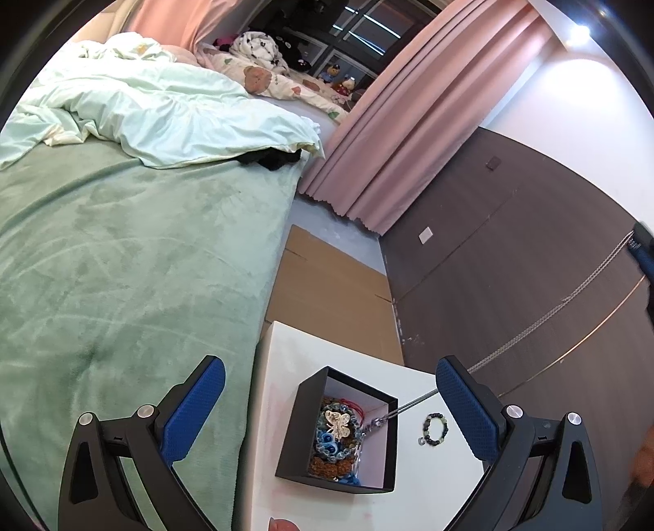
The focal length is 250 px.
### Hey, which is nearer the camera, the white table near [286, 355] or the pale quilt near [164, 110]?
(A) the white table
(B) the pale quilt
A

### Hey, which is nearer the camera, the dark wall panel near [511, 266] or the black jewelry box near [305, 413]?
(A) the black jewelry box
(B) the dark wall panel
A

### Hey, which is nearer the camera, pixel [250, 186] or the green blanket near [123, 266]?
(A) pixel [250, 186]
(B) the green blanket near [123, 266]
B

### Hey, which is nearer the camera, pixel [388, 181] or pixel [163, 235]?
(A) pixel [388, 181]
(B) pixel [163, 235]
B

